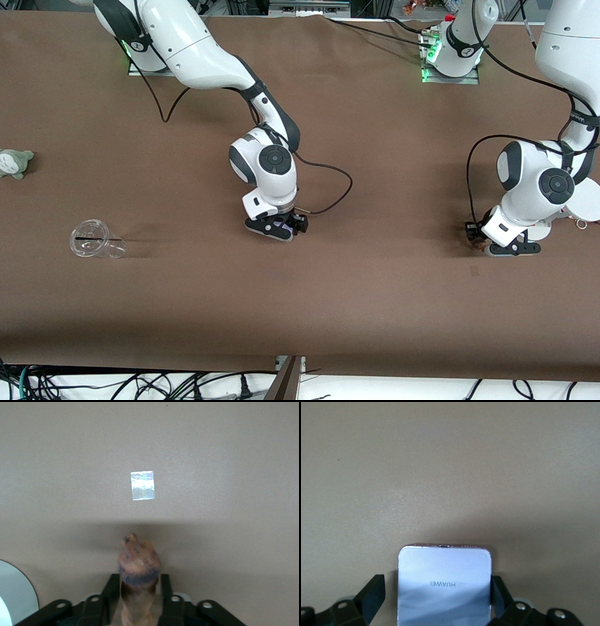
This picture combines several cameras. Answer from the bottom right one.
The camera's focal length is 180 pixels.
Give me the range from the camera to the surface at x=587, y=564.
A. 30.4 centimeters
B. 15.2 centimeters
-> B. 15.2 centimeters
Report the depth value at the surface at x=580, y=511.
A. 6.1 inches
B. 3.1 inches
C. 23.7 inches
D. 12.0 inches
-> A. 6.1 inches
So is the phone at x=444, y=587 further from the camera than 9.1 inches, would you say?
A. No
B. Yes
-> A. No
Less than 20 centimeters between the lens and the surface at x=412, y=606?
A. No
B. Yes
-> B. Yes
